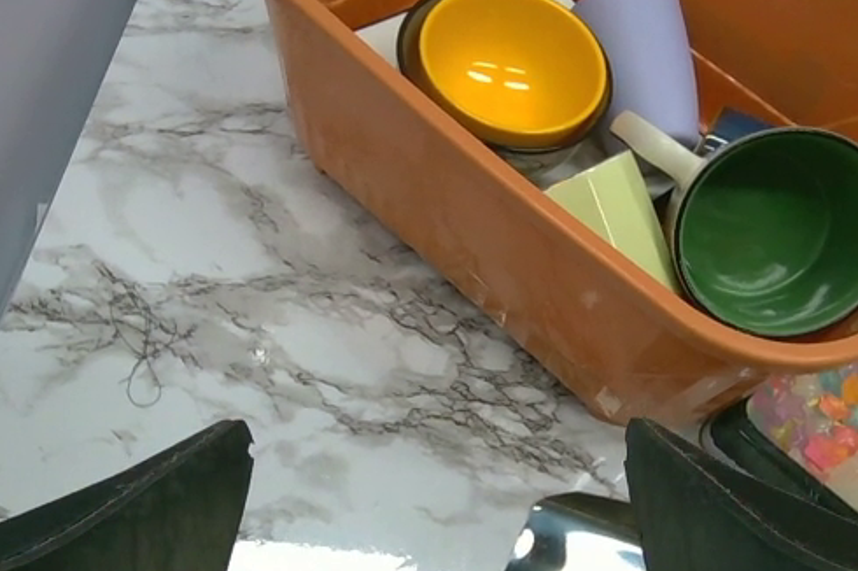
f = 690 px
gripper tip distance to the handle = 10.1 inches
